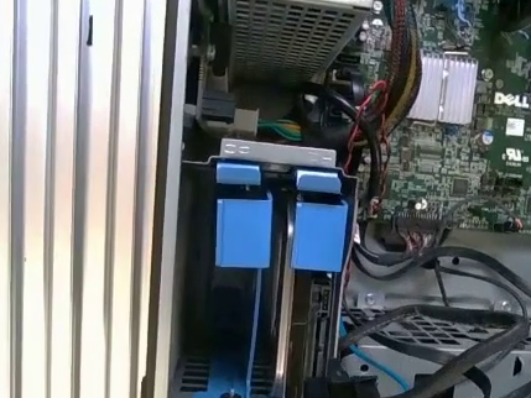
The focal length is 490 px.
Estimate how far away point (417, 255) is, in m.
0.334
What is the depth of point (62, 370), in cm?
32.5
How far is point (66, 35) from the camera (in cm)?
30.4
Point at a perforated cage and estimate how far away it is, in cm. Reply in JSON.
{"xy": [289, 41], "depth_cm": 21.9}
